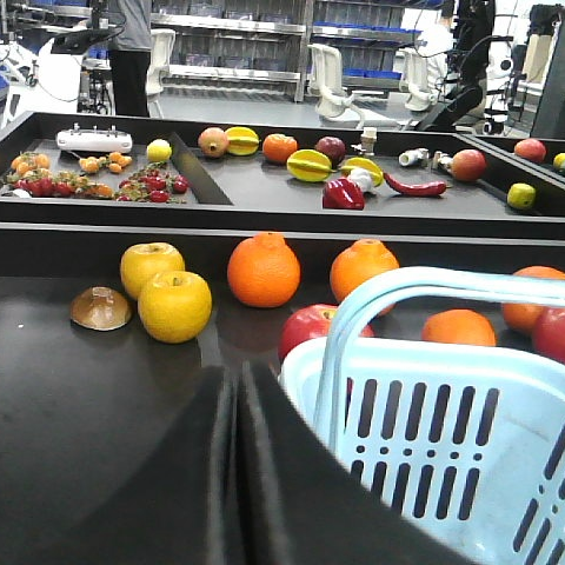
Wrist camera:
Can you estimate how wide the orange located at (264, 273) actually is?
92 mm

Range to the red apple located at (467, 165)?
1394 mm

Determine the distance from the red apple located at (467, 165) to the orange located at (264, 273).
881 mm

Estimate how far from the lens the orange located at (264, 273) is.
725 mm

